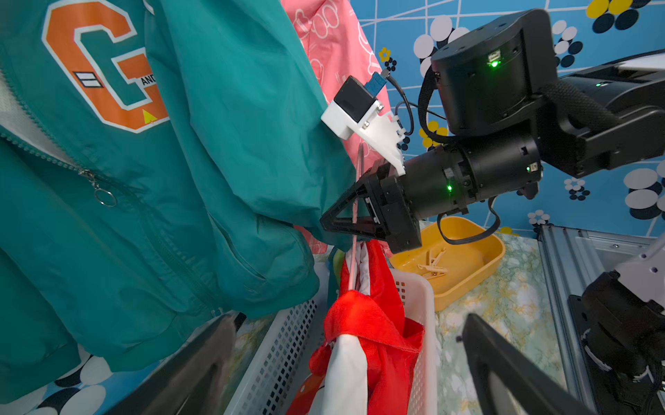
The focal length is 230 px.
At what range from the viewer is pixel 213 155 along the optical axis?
22.2cm

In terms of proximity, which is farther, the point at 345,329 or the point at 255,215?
the point at 255,215

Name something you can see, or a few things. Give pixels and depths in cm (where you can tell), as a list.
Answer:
- yellow tray (482, 262)
- white basket (281, 352): 40.7 cm
- thin pale rod (353, 267): 27.5 cm
- green jacket (234, 144): 22.2 cm
- red jacket (374, 315): 21.5 cm

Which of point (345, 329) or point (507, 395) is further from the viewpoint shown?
point (345, 329)

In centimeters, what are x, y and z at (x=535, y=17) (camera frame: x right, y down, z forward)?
(11.9, -10.3, 14.3)

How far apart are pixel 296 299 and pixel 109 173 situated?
0.268m

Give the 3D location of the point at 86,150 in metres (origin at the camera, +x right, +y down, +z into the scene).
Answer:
(-0.238, -0.038, 0.214)

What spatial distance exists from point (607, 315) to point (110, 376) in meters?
0.834

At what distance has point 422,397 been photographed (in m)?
0.292

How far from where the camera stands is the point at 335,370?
0.600 ft

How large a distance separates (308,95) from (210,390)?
214mm

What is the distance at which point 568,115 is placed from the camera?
16.9 cm

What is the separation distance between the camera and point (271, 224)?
0.947ft

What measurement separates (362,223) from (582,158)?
0.591 ft

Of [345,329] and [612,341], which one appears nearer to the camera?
[345,329]

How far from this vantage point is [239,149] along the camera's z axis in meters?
0.225

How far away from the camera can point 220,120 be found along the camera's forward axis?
0.699ft

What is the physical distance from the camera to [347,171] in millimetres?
273
